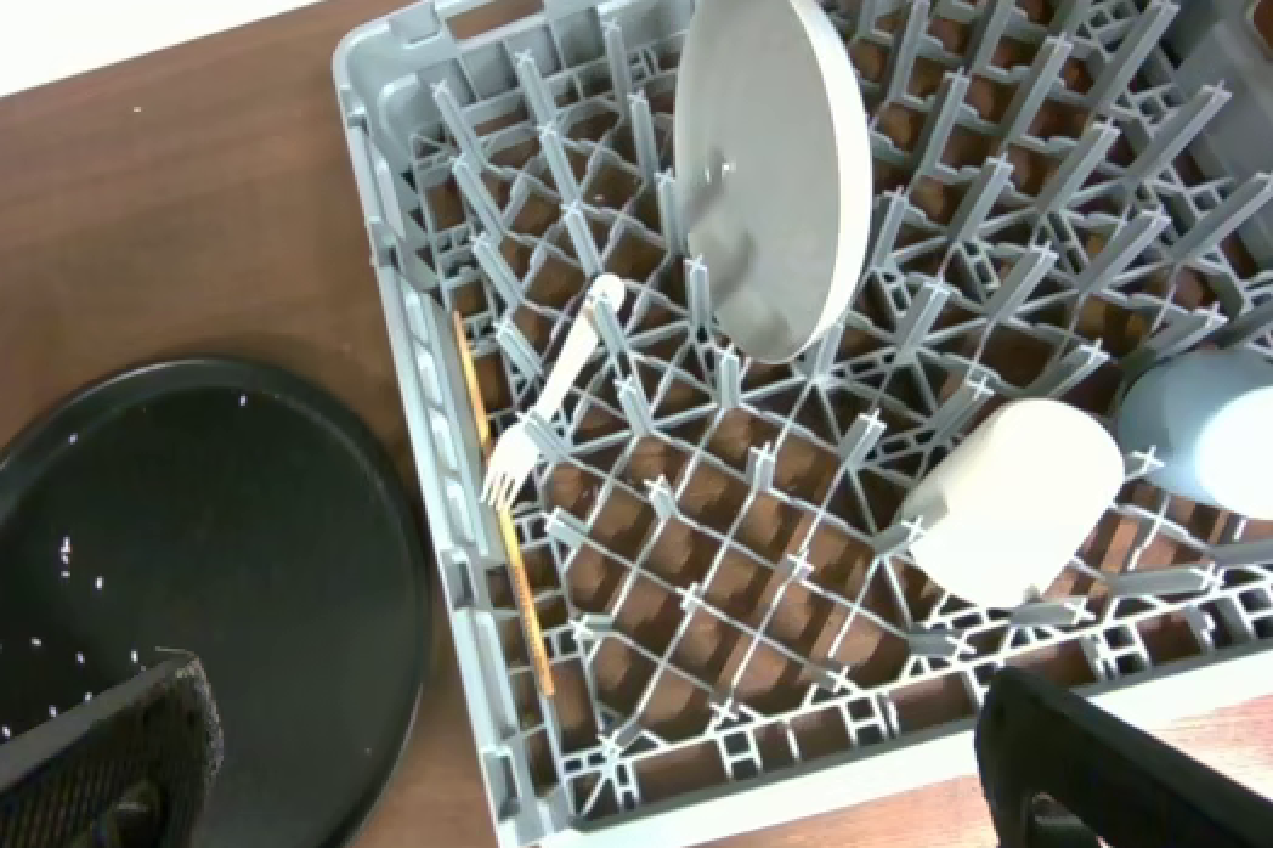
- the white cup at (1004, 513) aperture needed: 7 centimeters
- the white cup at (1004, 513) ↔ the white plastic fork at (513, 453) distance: 25 centimeters
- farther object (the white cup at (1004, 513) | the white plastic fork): The white plastic fork
